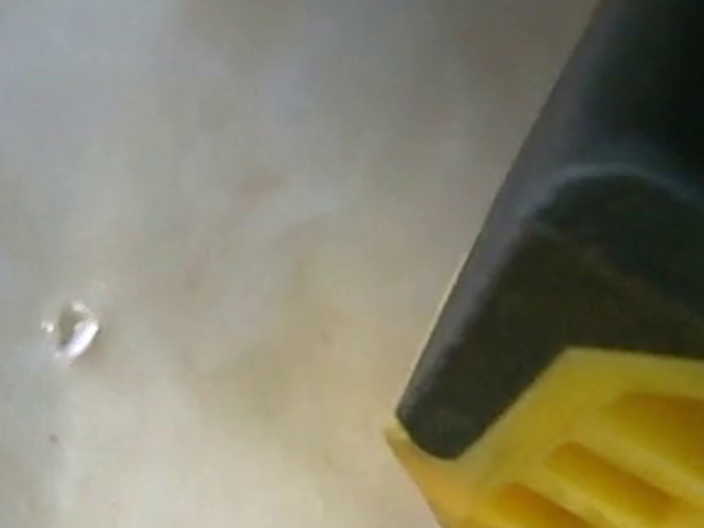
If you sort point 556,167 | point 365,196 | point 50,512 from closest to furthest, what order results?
point 556,167
point 50,512
point 365,196

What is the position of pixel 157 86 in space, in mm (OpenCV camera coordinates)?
(-19, -17, 101)

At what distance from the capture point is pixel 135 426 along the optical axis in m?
0.095

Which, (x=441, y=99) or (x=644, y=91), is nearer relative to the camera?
(x=644, y=91)

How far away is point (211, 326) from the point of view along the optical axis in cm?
10.0

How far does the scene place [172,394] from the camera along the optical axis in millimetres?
97

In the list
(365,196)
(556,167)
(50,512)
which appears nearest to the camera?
(556,167)

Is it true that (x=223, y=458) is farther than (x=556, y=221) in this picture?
Yes

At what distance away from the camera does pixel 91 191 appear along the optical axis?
0.097 m

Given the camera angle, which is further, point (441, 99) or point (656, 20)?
point (441, 99)

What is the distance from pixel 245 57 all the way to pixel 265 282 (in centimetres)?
2.4

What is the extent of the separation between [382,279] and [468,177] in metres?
0.018

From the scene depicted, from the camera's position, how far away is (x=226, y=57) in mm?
105

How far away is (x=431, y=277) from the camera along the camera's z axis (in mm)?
113

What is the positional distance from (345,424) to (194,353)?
0.72 inches

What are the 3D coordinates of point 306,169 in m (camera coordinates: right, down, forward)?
(-0.005, -0.010, 0.108)

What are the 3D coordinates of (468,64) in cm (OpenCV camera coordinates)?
(1.4, -2.4, 12.0)

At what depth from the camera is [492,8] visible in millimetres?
123

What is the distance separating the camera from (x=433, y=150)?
116mm

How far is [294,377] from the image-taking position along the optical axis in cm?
10.3
